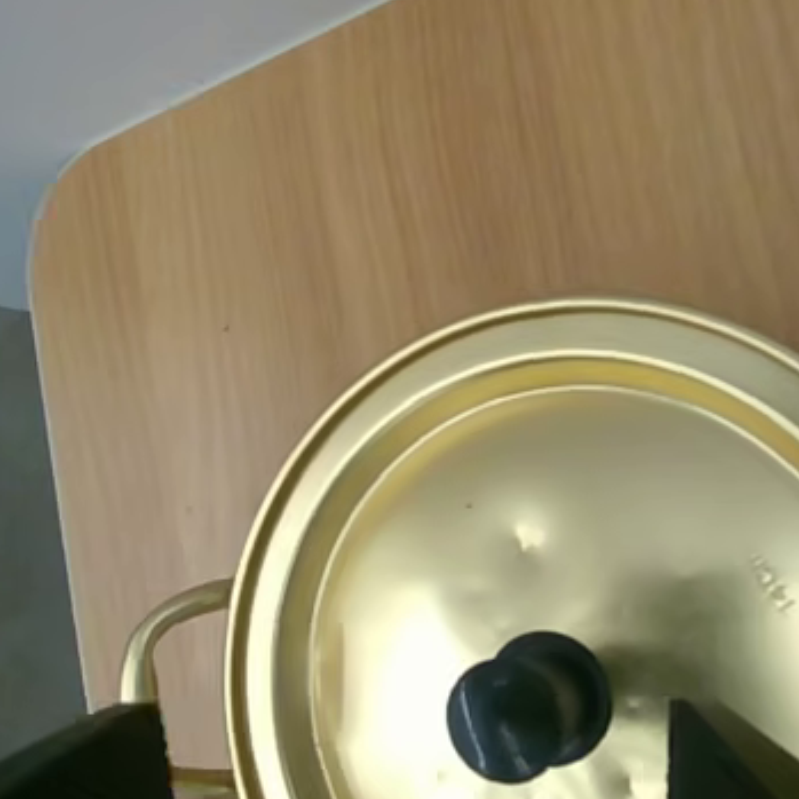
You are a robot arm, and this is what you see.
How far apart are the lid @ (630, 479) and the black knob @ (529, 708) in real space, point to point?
Estimated: 53 mm.
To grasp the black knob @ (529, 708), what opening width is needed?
Roughly 32 mm.
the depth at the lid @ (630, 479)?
The camera is 186 mm from the lid @ (630, 479).
